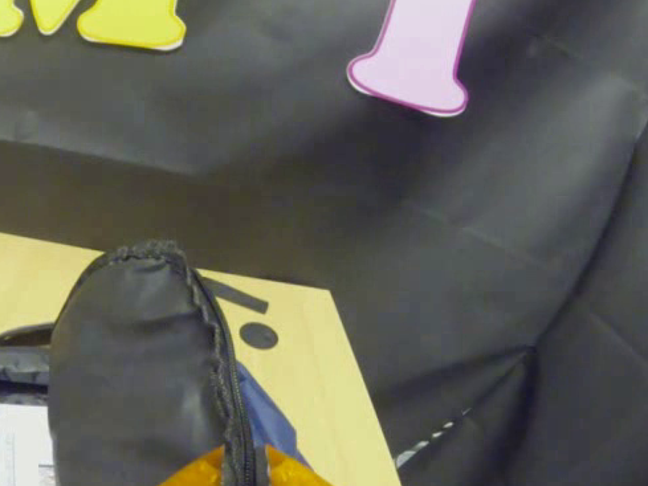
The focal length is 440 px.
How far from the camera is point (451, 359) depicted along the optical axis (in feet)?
2.678

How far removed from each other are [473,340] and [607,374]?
0.280m

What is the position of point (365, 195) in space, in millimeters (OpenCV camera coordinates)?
(63, -82, 647)

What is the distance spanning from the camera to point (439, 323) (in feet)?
2.544

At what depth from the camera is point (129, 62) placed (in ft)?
1.641

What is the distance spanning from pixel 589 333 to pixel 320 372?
0.505 meters

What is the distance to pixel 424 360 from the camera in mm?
820

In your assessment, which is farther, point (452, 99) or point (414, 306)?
point (414, 306)

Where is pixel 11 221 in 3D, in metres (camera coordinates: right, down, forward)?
(-0.506, -0.059, 0.588)

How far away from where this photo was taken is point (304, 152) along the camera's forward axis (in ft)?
1.962

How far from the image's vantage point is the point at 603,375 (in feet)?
2.039

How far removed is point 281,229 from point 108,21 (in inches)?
17.13

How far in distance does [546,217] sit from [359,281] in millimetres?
349

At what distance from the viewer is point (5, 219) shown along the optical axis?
1.912 feet

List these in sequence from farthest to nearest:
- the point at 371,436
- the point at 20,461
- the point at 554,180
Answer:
the point at 554,180 > the point at 371,436 > the point at 20,461

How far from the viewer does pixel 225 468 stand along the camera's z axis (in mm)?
110

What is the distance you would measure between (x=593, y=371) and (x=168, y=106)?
32.63 inches

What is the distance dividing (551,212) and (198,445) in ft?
2.324

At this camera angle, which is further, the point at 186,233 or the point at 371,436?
the point at 186,233

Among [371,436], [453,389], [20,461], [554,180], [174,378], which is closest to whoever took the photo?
[174,378]

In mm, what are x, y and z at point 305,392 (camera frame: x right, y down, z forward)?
(-19, 216, 533)

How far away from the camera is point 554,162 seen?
24.96 inches

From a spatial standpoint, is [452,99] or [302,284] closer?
[452,99]
